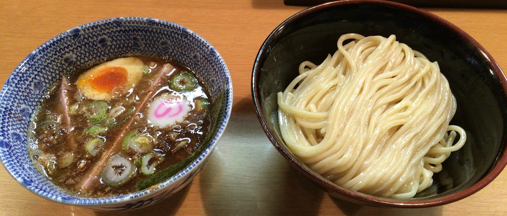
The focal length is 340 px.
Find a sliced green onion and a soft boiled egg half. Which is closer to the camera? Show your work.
Sliced green onion: at (117, 171), depth ~ 22.4 cm
Soft boiled egg half: at (110, 78), depth ~ 26.8 cm
Comparison: 22.4 < 26.8
Answer: sliced green onion
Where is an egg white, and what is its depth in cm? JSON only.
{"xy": [120, 62], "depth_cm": 27.5}
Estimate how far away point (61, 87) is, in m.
0.260
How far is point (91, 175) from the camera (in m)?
0.221
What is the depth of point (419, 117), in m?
0.251
